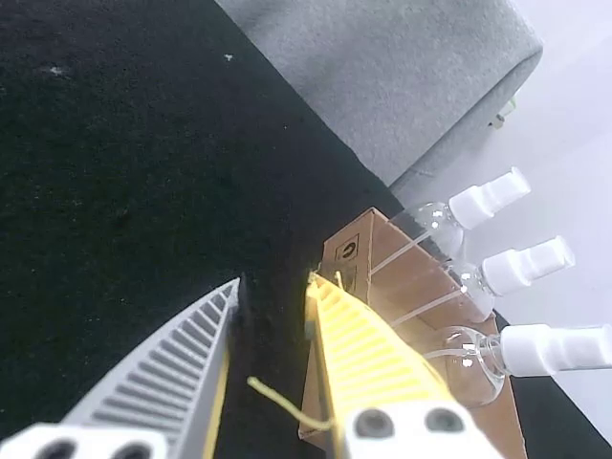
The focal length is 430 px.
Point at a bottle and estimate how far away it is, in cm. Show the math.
Pixel: (438, 222)
Edge pixels: (440, 203), (459, 250)
Span in the image = √((459 - 440)² + (250 - 203)²) = 51 px
Actual span ≈ 3.4 cm
Distance from the camera = focal length × actual span / span in the image = 430 × 3.4 / 51 = 28.7 cm
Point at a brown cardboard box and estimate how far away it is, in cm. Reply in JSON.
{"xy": [368, 239], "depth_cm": 29.7}
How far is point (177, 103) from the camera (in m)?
0.309
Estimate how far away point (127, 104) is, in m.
0.276
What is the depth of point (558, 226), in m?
1.289
